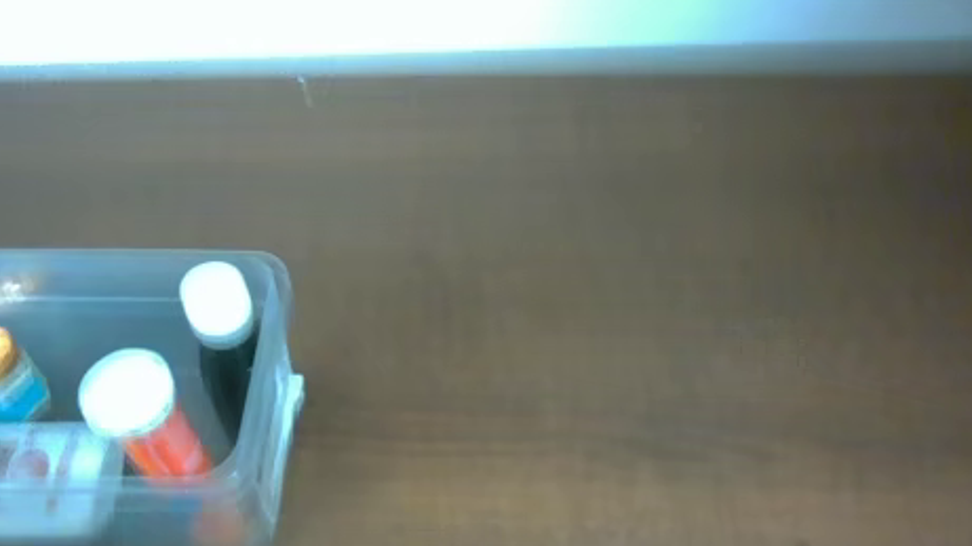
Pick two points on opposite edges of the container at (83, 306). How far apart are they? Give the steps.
Physical size ≈ 15.1 cm
Edges: (15, 251), (15, 544)
Apparent size = 544 − 251 = 293 px
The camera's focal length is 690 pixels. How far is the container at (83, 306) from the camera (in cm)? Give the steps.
Depth = focal length × physical size / apparent size = 690 × 15.1 / 293 = 35.6 cm
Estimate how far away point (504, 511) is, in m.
0.36
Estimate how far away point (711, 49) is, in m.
0.63
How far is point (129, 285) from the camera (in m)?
0.37
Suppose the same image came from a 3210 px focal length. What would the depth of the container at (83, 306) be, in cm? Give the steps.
Depth = focal length × physical size / apparent size = 3210 × 15.1 / 293 = 165.4 cm
